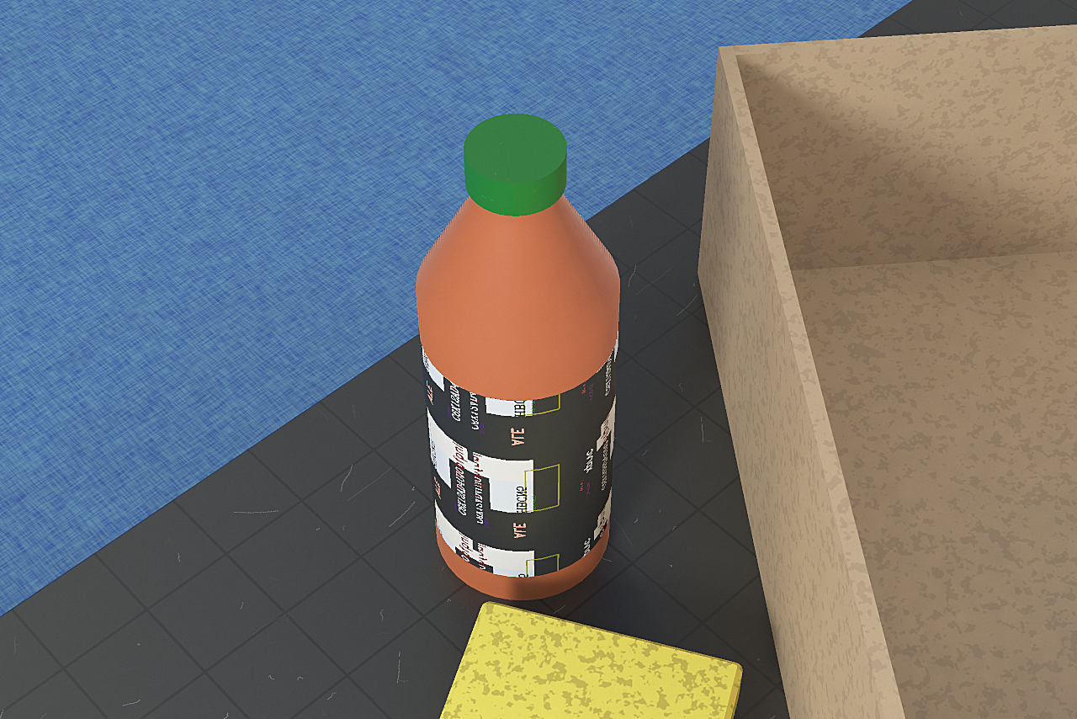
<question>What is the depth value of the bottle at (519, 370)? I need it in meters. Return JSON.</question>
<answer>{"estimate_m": 0.528}</answer>
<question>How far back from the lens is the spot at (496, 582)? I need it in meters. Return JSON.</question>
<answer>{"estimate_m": 0.618}</answer>
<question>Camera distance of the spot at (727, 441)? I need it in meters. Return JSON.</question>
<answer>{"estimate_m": 0.671}</answer>
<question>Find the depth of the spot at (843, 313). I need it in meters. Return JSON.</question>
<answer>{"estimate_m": 0.711}</answer>
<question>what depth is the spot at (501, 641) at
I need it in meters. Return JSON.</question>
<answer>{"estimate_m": 0.582}</answer>
